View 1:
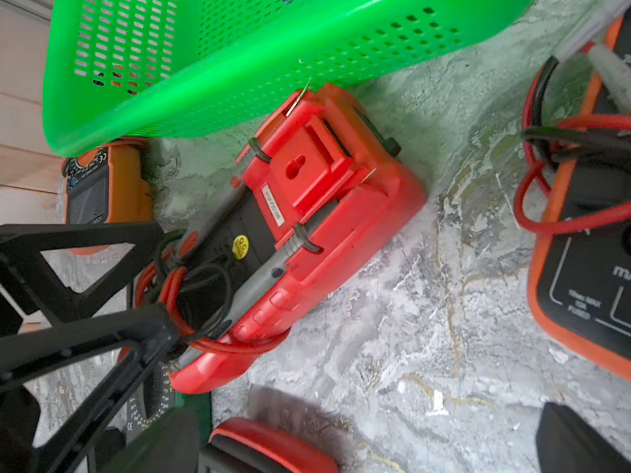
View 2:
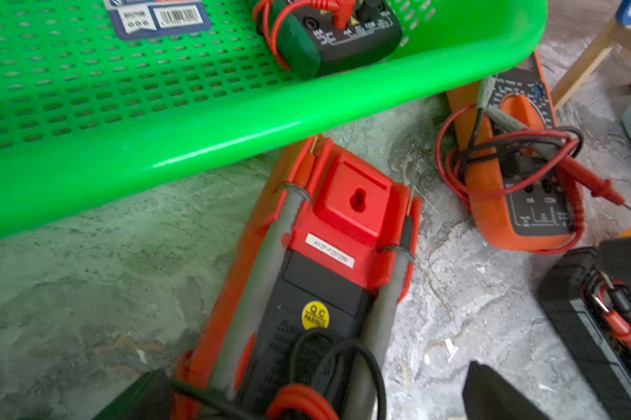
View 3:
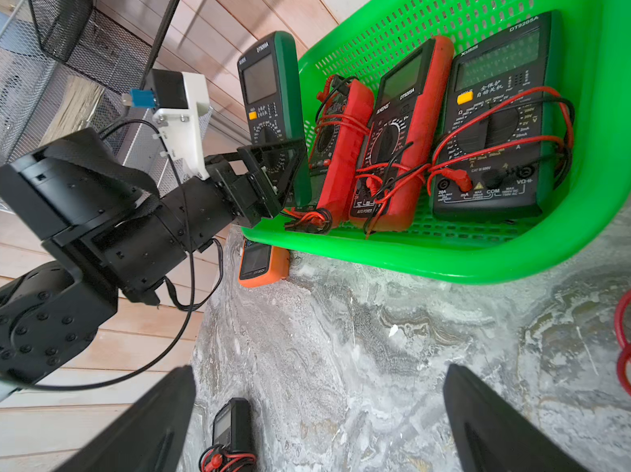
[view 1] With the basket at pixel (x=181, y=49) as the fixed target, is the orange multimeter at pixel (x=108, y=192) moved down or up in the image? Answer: up
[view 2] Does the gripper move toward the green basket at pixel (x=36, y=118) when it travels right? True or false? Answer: false
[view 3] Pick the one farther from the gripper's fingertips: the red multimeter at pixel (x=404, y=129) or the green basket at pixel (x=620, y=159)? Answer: the red multimeter
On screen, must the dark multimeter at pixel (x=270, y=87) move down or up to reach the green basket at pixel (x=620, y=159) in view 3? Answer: down
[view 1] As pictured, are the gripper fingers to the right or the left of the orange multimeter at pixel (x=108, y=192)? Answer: right
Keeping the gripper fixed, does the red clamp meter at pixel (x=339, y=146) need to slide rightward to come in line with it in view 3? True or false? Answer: false
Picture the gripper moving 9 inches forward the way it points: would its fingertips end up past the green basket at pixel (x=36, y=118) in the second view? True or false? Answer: true
